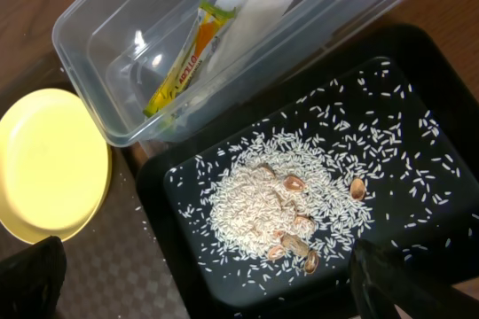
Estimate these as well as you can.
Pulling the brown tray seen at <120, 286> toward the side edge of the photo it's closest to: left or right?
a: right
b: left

b

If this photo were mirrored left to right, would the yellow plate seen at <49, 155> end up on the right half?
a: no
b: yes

b

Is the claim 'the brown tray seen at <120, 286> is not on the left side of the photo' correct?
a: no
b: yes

a

